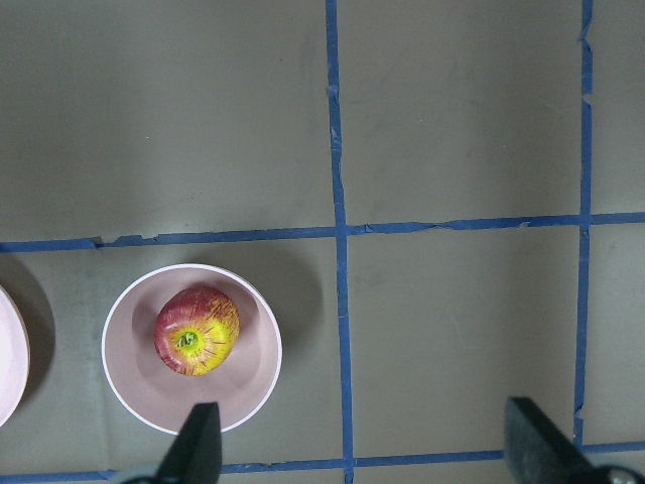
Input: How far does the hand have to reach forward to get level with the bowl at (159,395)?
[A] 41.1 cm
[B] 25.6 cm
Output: [B]
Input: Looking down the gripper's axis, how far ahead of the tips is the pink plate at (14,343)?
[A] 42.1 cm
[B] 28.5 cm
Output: [B]
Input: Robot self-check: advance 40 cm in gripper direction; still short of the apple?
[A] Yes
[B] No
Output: [B]
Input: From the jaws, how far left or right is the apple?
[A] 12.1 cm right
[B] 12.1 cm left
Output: [B]
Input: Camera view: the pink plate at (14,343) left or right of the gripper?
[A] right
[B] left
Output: [B]
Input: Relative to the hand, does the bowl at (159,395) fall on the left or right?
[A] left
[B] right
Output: [A]
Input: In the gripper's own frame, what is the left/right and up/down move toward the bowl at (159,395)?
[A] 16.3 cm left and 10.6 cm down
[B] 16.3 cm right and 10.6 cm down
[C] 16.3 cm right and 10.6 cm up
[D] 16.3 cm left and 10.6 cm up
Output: [A]
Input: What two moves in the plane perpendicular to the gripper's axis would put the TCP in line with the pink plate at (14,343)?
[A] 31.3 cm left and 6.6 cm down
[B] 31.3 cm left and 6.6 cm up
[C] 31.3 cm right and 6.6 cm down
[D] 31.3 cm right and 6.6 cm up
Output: [A]
